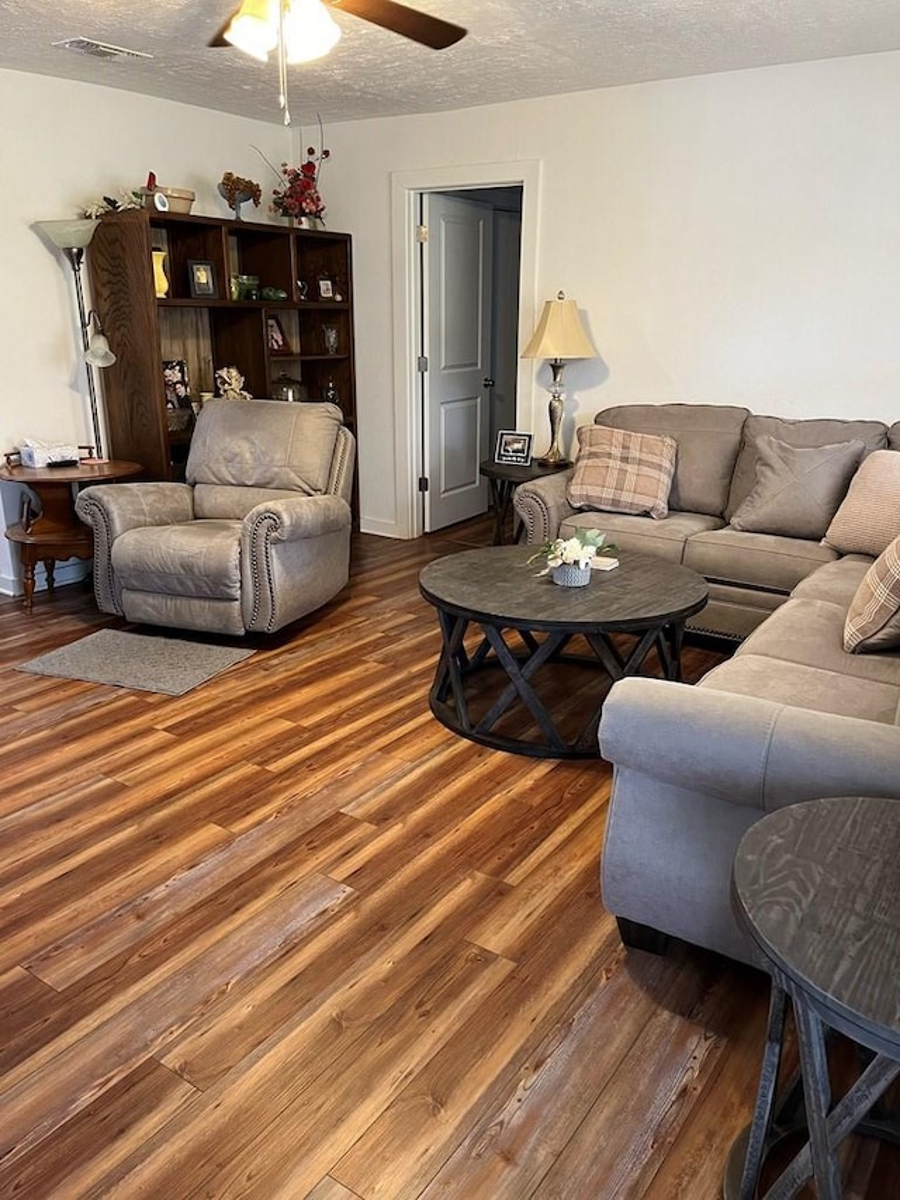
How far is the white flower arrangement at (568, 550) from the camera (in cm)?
302.0
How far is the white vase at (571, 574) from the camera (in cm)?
304.7
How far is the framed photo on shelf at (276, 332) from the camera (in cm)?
541.8
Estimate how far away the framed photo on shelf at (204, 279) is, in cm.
476.2
